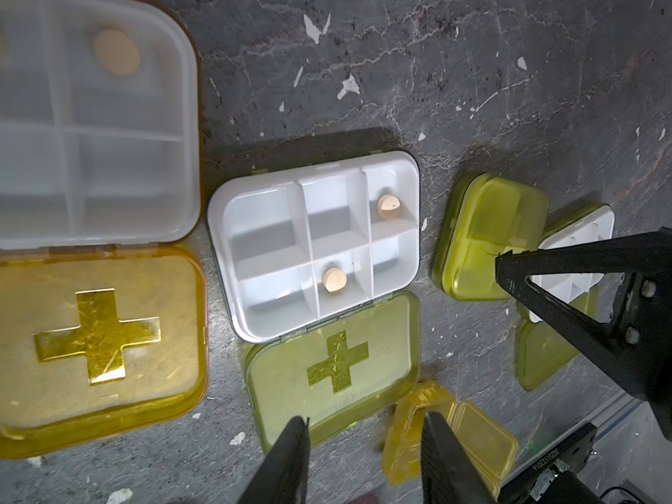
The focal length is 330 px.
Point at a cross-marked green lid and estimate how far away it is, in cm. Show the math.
Pixel: (331, 374)
Opposite edges: (253, 407), (419, 346)
Size in pixels = sqrt((419 - 253)**2 + (407 - 346)**2) = 177 px
Actual size ~ 10.0 cm
Depth = focal length * actual size / size in pixels = 330 * 10.0 / 177 = 18.6 cm
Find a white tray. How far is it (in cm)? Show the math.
Pixel: (291, 223)
Opposite edges: (219, 267), (416, 220)
Size in pixels = sqrt((416 - 219)**2 + (267 - 220)**2) = 203 px
Actual size ~ 8.9 cm
Depth = focal length * actual size / size in pixels = 330 * 8.9 / 203 = 14.5 cm
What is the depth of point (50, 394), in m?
0.120
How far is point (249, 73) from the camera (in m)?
0.123
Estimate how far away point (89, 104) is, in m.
0.099
